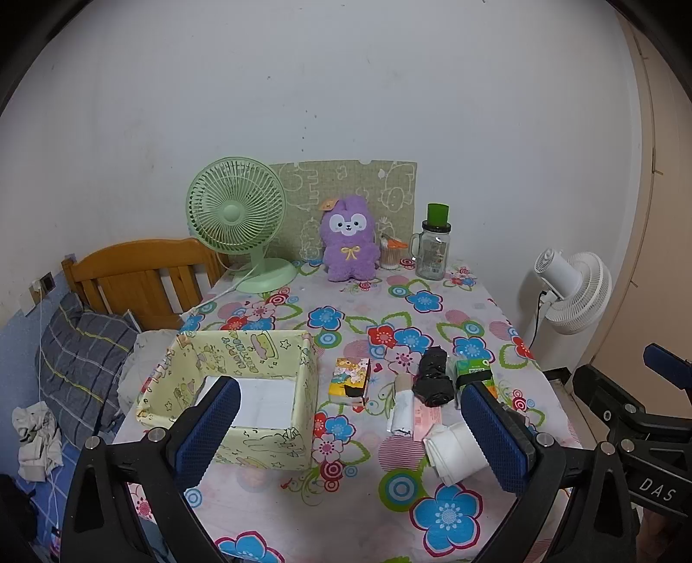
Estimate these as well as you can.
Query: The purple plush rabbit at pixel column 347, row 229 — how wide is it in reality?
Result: 12.8 cm.
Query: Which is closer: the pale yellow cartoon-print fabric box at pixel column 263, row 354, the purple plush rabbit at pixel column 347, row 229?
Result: The pale yellow cartoon-print fabric box.
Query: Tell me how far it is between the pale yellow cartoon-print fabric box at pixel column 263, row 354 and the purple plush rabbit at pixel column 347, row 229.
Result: 39.6 cm.
